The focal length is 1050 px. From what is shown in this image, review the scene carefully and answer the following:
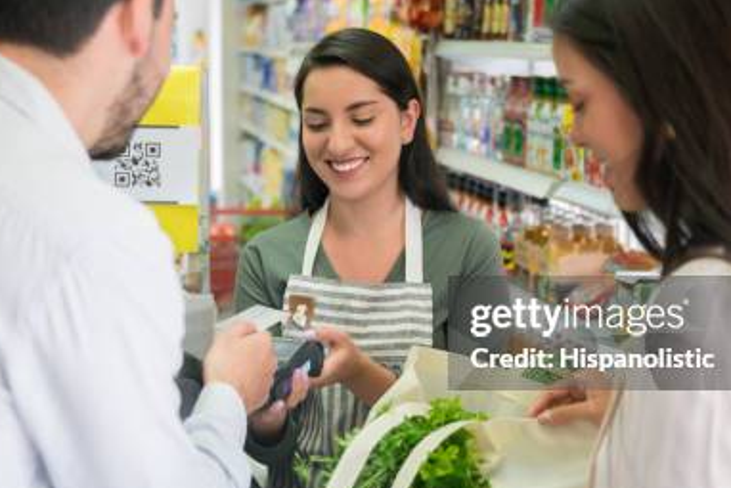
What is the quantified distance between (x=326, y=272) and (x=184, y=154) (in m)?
0.47

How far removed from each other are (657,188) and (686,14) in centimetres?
18

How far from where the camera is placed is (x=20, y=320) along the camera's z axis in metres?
0.99

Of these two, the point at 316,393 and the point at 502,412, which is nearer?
the point at 502,412

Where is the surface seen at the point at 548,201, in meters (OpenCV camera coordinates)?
(0.70, -0.16, 4.06)

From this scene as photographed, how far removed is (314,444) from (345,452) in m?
0.57

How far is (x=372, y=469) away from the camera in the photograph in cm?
139

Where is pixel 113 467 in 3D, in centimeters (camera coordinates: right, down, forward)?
(-25, 22, 104)

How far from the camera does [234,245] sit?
565 cm

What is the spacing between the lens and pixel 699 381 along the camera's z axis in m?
1.03

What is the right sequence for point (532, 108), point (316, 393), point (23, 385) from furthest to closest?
point (532, 108)
point (316, 393)
point (23, 385)

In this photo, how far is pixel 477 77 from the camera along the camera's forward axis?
442cm

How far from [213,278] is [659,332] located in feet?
15.0

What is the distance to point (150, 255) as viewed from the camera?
1.05m

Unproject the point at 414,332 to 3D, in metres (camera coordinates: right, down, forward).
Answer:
(0.10, 0.18, 2.21)

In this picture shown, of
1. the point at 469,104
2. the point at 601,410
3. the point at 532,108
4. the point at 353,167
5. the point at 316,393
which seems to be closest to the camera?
the point at 601,410

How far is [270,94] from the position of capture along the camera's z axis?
8.76 metres

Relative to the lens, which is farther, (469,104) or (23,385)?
(469,104)

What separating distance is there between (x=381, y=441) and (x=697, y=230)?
527 mm

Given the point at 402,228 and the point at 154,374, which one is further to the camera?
the point at 402,228

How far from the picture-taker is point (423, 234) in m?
2.40

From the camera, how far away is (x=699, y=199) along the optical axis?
1058mm

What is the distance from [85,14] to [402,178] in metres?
1.42
